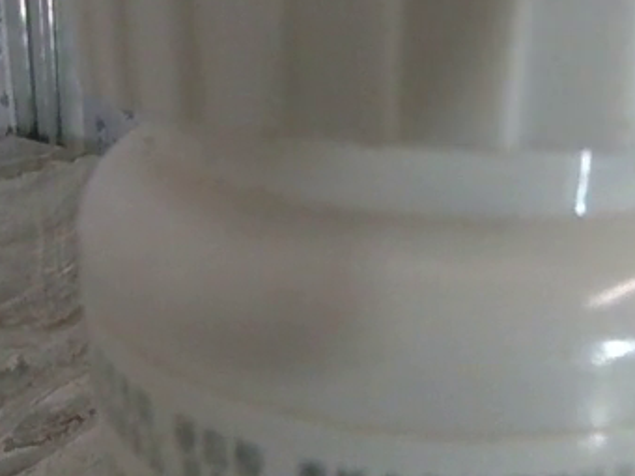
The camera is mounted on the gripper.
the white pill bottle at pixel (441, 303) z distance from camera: 4.5cm.
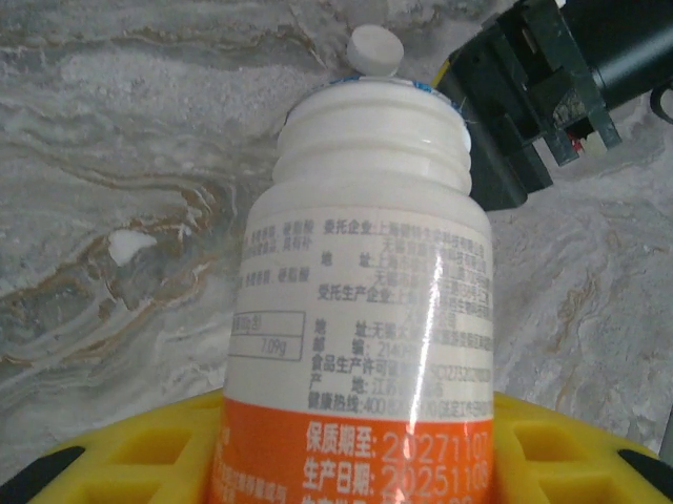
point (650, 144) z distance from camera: 37.6cm.
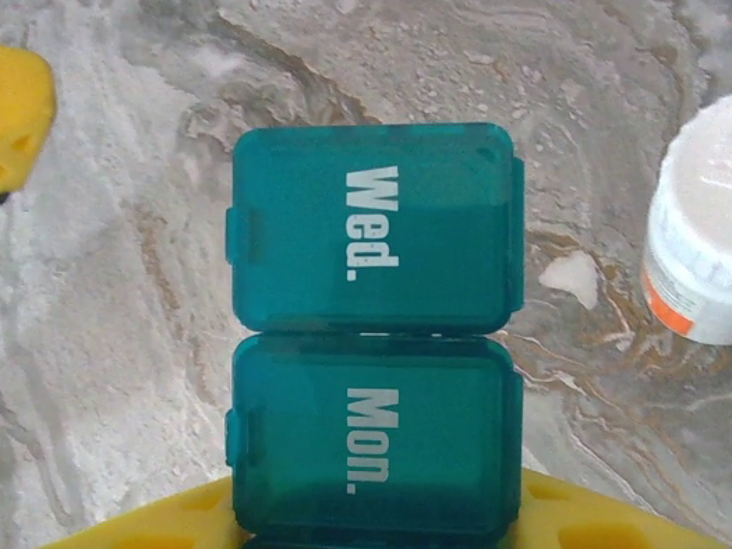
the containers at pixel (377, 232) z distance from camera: 7.3cm.
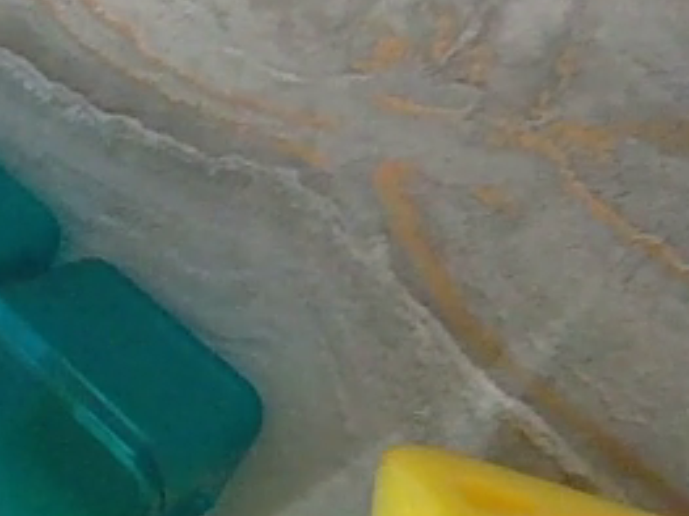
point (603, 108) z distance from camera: 9.3cm.
